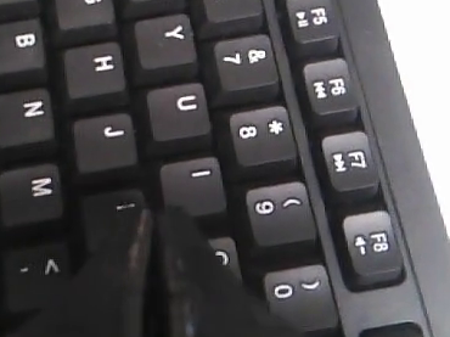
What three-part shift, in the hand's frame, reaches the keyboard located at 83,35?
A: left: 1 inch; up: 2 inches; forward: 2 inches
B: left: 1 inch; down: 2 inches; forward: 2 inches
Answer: A
